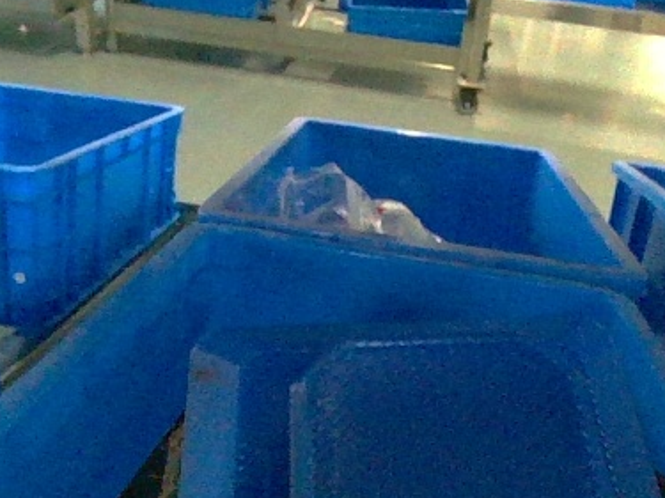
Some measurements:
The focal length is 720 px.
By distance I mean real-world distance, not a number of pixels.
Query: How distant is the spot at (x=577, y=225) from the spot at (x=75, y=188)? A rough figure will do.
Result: 0.50 m
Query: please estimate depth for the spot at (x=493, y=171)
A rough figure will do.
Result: 0.97 m
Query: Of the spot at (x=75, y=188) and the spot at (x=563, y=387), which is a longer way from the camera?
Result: the spot at (x=75, y=188)
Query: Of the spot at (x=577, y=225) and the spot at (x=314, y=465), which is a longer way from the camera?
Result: the spot at (x=577, y=225)
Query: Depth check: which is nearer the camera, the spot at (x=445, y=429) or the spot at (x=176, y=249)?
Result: the spot at (x=445, y=429)
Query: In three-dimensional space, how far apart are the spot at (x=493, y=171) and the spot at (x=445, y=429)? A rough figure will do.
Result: 0.93 m
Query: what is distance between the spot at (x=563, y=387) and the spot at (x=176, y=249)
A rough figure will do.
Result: 0.44 m
